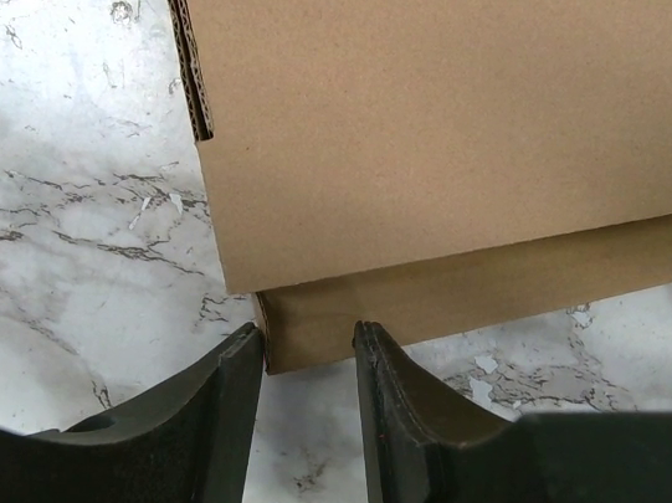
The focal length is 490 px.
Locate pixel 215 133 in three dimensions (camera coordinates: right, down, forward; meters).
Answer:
(-0.030, -0.030, 0.124)

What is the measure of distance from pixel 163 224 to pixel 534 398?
14.4 cm

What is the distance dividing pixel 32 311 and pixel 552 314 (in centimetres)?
17.6

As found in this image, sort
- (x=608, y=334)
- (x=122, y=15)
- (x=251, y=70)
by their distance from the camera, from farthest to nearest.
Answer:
(x=608, y=334), (x=122, y=15), (x=251, y=70)

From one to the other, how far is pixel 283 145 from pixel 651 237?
0.409ft

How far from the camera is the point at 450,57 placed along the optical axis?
126mm

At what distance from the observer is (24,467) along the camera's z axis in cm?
3.8

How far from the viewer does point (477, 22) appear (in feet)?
0.413

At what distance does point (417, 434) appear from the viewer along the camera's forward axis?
6.4cm

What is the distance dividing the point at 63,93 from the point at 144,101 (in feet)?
0.079

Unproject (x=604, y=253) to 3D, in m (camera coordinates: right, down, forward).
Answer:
(0.089, 0.001, 0.161)

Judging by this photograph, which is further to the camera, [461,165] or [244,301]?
[244,301]

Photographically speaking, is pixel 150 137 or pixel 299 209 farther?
pixel 150 137

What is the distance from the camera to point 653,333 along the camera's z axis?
17.7cm

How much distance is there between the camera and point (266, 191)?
0.128 m

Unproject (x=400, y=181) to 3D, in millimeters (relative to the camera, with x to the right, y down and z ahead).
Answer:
(17, -18, 130)

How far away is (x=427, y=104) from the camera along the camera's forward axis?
5.02 inches

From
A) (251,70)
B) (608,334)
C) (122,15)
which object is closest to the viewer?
(251,70)

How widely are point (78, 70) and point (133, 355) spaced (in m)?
0.091

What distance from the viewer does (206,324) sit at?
0.530ft

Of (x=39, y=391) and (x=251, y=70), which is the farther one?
(x=39, y=391)

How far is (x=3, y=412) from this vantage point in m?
0.159

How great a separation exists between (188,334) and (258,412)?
3.7 centimetres
